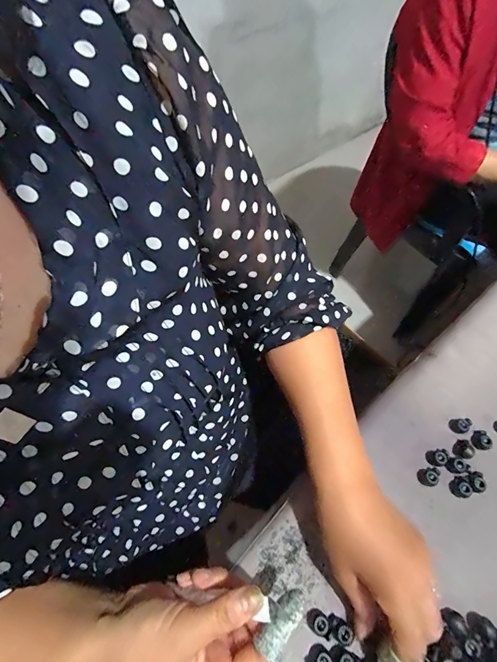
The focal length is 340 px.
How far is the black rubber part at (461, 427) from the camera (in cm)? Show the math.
Opposite edges: (447, 425), (472, 425)
Real span ≈ 2.7 cm
Span in pixels = 472 − 447 = 25 px
Depth = focal length × real span ÷ span in pixels = 340 × 2.7 ÷ 25 = 36.7 cm
